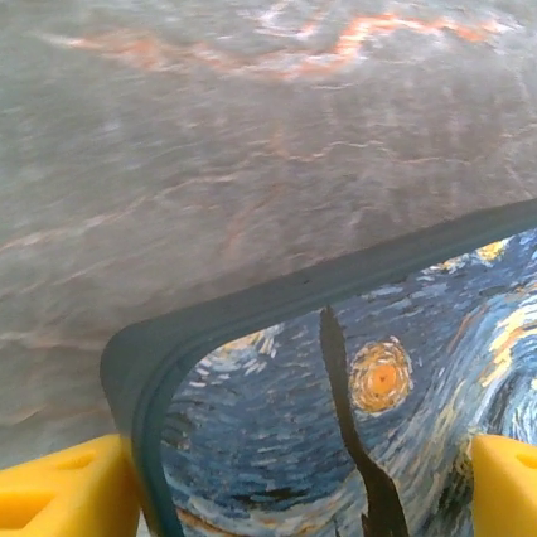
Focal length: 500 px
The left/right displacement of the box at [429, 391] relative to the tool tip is 2.3 cm to the right.
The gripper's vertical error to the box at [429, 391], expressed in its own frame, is 1.5 cm up.
